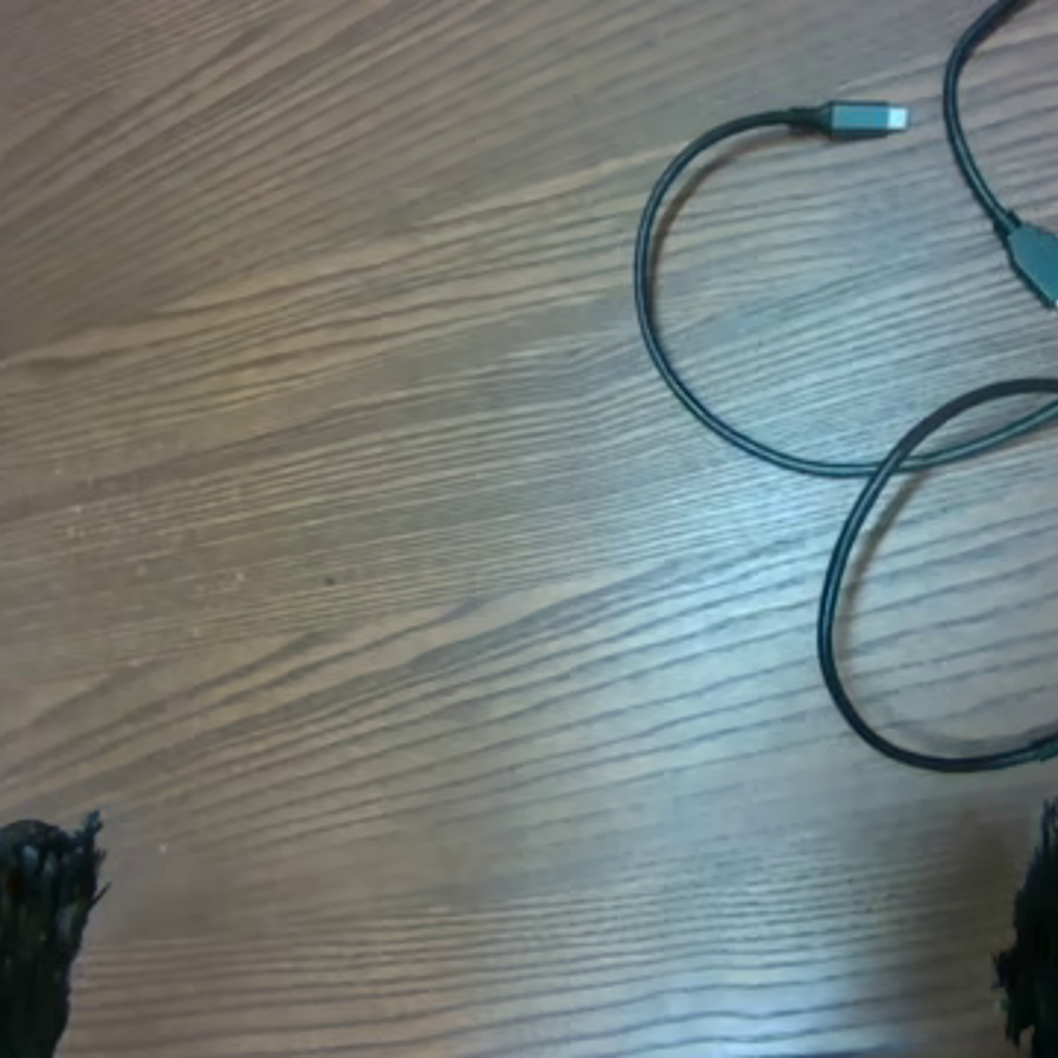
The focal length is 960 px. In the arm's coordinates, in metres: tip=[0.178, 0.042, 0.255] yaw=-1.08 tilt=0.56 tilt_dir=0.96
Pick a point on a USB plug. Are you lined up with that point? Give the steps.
USB plug: at (1050, 265)
Spot straight below the gripper: (764, 665)
Gap right in the picture ≈ 0.099 m
Gap up in the picture ≈ 0.139 m
Picture right, in the arm's axes = (cos(yaw), sin(yaw)) = (cos(-1.08), sin(-1.08)) = (0.471, -0.882)
Picture up, in the arm's axes = (-sin(yaw), cos(yaw)) = (0.882, 0.471)
Move = gap right × picture right + gap up × picture up = 0.099 × (0.471, -0.882) + 0.139 × (0.882, 0.471) = (0.169, -0.022) m
Goal = tip + move = (0.178, 0.042) + (0.169, -0.022) = (0.347, 0.020) m
Distance to move = √(0.169² + (-0.022)²) = 0.170 m
Lined up (within 0.02 m)? 0.170 ≥ 0.02, so no
